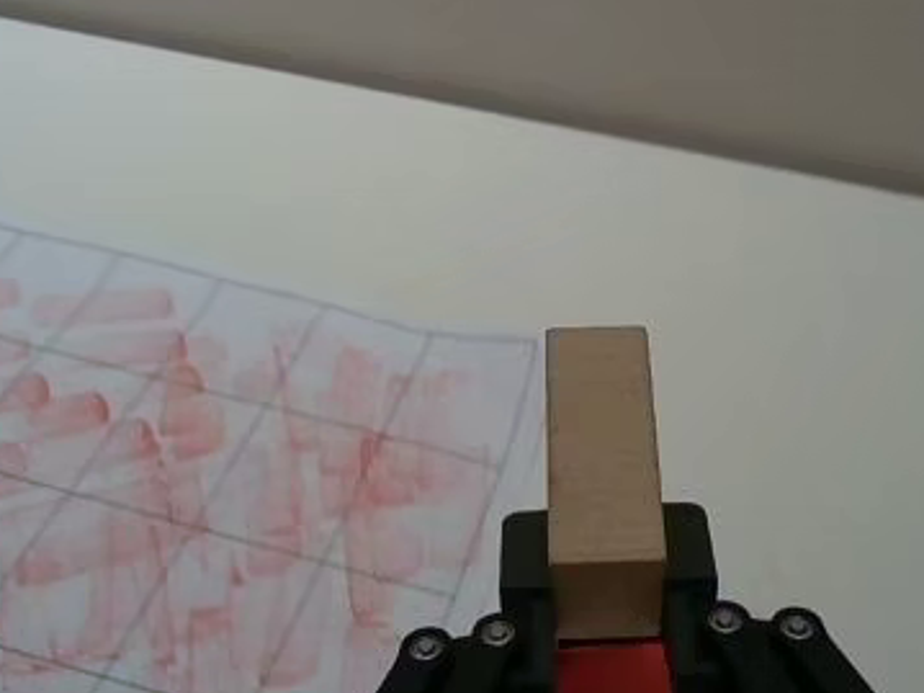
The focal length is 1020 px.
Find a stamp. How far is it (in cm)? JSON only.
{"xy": [606, 449], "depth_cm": 16.9}
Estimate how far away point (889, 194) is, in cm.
36.1
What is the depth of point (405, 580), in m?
0.246
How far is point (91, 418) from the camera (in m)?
0.267
